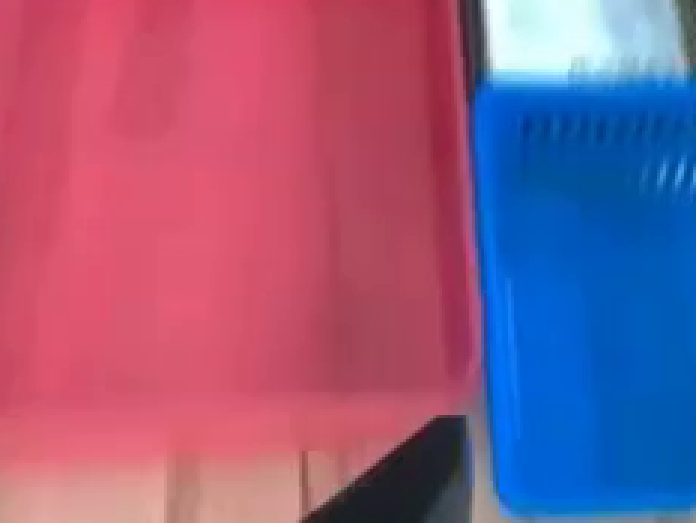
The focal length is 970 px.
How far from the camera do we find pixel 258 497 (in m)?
0.33

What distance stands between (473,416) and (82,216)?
0.17 meters

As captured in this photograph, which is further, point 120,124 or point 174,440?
point 120,124

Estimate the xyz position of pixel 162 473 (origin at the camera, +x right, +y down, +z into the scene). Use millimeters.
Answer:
(-60, 71, 340)

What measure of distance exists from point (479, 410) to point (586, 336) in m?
0.05

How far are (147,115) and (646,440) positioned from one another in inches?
9.15

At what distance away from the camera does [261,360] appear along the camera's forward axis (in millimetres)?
358

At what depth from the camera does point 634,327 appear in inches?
13.83

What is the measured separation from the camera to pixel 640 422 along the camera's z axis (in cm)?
33.5

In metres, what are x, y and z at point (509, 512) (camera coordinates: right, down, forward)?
(0.050, 0.078, 0.297)

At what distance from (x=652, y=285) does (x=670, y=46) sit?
9.3 cm

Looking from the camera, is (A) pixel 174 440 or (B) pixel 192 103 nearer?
(A) pixel 174 440

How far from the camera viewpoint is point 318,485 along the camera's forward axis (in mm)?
335

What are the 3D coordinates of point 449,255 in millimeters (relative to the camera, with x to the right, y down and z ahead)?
(39, -2, 367)

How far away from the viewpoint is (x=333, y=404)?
0.984 ft

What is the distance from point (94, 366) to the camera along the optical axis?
0.36 metres

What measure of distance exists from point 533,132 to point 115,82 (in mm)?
174

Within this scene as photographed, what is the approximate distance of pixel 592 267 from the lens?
36.3cm

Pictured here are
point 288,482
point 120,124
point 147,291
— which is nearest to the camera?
point 288,482

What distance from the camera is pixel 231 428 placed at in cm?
31.4

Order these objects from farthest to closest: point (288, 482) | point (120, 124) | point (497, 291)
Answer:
point (120, 124), point (288, 482), point (497, 291)

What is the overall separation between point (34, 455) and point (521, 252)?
180 mm

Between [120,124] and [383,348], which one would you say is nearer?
[383,348]
